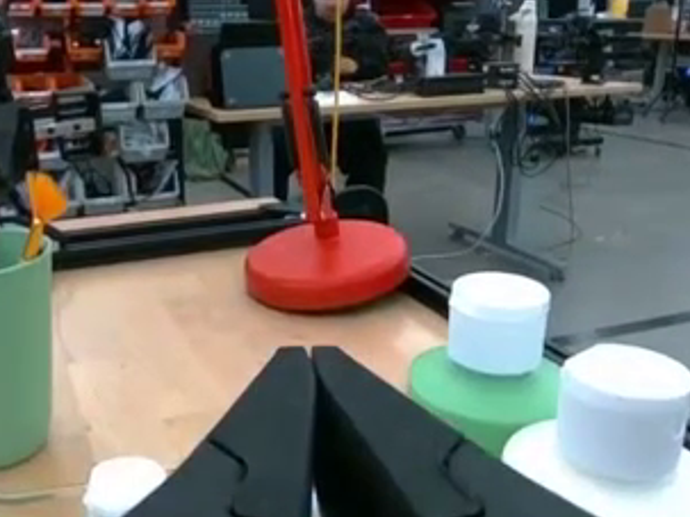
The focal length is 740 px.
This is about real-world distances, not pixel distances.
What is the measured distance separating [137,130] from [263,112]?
38.8cm

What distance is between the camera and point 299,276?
2.015ft

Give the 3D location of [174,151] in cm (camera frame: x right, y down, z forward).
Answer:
(-53.8, -33.5, 226.9)

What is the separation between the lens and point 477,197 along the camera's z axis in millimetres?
3932

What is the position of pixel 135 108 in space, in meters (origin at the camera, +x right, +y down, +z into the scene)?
(-0.627, -0.449, 2.144)

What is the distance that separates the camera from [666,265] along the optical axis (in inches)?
121.49

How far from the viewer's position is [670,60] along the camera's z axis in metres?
5.482

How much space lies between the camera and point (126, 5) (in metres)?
2.116

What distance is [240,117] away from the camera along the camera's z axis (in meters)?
2.233

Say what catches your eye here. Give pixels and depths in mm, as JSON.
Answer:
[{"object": "bottle caps", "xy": [499, 319], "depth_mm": 214}]

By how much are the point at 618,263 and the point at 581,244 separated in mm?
222

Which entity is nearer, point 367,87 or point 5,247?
point 5,247

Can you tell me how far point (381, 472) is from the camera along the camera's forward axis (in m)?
0.070

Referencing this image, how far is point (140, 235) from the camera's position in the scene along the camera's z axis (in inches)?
29.59

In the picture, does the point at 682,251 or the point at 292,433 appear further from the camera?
the point at 682,251

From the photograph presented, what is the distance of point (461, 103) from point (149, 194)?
111.1cm

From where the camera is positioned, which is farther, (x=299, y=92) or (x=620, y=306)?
(x=620, y=306)

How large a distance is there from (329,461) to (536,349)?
0.461 feet
